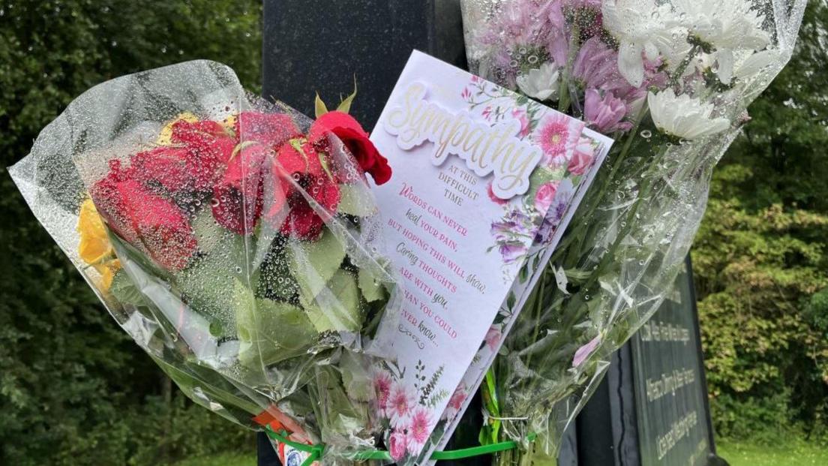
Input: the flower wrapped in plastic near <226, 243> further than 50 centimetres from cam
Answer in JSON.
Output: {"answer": true}
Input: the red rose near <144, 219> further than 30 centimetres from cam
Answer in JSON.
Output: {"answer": true}
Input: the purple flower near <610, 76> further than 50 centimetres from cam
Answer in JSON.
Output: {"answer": true}
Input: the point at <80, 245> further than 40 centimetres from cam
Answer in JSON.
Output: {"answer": true}
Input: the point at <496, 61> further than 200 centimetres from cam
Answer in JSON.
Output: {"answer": false}
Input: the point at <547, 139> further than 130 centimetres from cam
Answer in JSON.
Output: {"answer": false}
